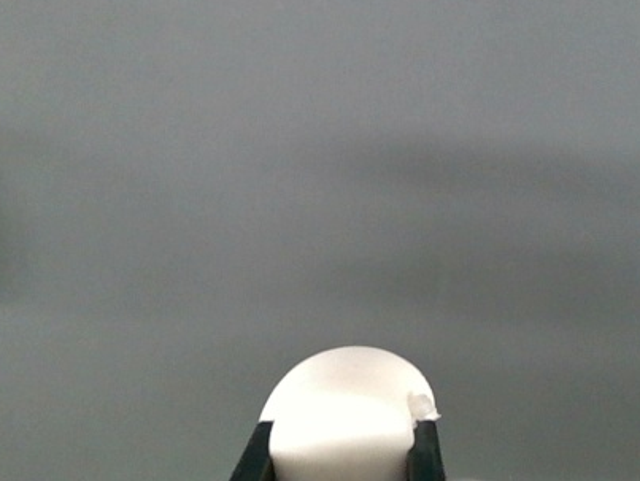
Please determine how far apart the spot at pixel (124,129) and the bun at (345,418) are. (Unit: centimeters) Answer in a sentence. I get 39.3 cm.
How far off is the spot at pixel (429,162) from the spot at pixel (342,35), in centimeters? Tell me briefly. 11.6 cm or so.
Looking at this photo, what's the depth of the spot at pixel (340,261), in centimeters? Tell me briefly. Roughly 51.7 cm from the viewpoint.
camera distance: the bun at (345,418) less than the spot at pixel (342,35)? Yes or no? Yes
Compute the norm of the vector from the spot at pixel (340,261) to the spot at pixel (462,153). (Unit: centimeters) Tell me briefly. Estimated: 13.4 cm.
Given the spot at pixel (462,153) and the spot at pixel (388,380), return the one farther from the camera. Answer in a sentence. That's the spot at pixel (462,153).
What's the length of the vector from the spot at pixel (388,380) to the spot at pixel (346,286), in centimeters? Tell me briefly. ~36.7 cm
